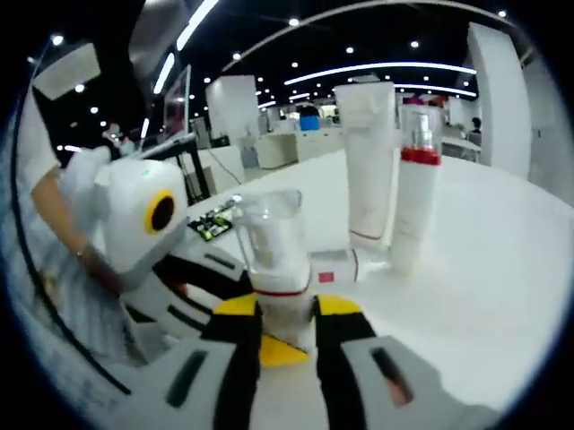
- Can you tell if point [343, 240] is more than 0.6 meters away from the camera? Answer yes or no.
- No.
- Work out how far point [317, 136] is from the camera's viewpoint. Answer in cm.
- 267.9 centimeters.
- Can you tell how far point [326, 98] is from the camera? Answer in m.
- 4.777 meters.
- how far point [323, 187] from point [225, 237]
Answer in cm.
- 24.1 centimeters.
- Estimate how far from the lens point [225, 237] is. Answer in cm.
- 31.8 centimeters.
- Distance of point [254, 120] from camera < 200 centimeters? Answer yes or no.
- No.
